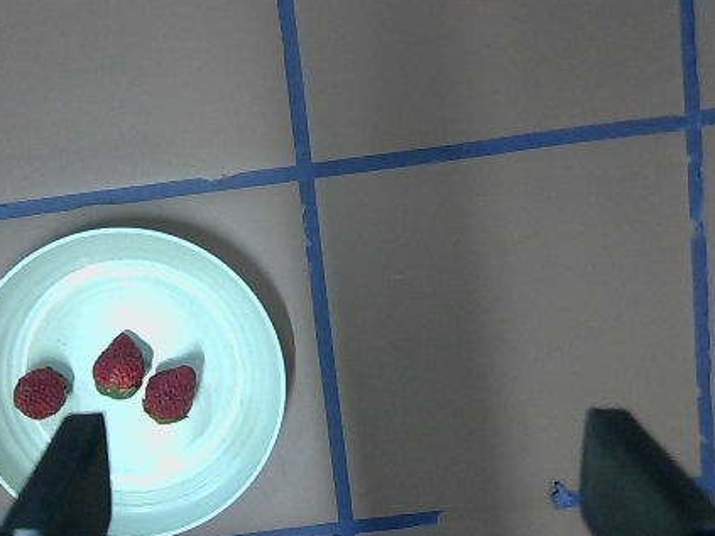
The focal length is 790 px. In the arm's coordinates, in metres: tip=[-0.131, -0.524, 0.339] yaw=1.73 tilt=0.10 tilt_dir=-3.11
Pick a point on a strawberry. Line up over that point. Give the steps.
Strawberry: at (122, 366)
Going straight down, the gripper lands at: (312, 245)
Error right in the picture: about -0.115 m
Error up in the picture: about -0.068 m
Picture right, in the arm's axes = (cos(yaw), sin(yaw)) = (cos(1.73), sin(1.73)) = (-0.159, 0.987)
Picture up, in the arm's axes = (-sin(yaw), cos(yaw)) = (-0.987, -0.159)
Move = error right * picture right + error up * picture up = -0.115 * (-0.159, 0.987) + (-0.068) * (-0.987, -0.159) = (0.085, -0.103) m
Target = tip + move = (-0.131, -0.524) + (0.085, -0.103) = (-0.046, -0.627) m
Distance to move = sqrt(0.085^2 + (-0.103)^2) = 0.134 m
Lined up already (within 0.02 m)? 0.134 >= 0.02, so no
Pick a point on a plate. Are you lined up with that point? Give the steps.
Plate: at (95, 284)
Going straight down, the gripper lands at: (312, 245)
Error right in the picture: about -0.134 m
Error up in the picture: about -0.021 m
Picture right, in the arm's axes = (cos(yaw), sin(yaw)) = (cos(1.73), sin(1.73)) = (-0.159, 0.987)
Picture up, in the arm's axes = (-sin(yaw), cos(yaw)) = (-0.987, -0.159)
Move = error right * picture right + error up * picture up = -0.134 * (-0.159, 0.987) + (-0.021) * (-0.987, -0.159) = (0.042, -0.129) m
Target = tip + move = (-0.131, -0.524) + (0.042, -0.129) = (-0.089, -0.653) m
Distance to move = sqrt(0.042^2 + (-0.129)^2) = 0.136 m
Lined up (within 0.02 m)? 0.136 >= 0.02, so no
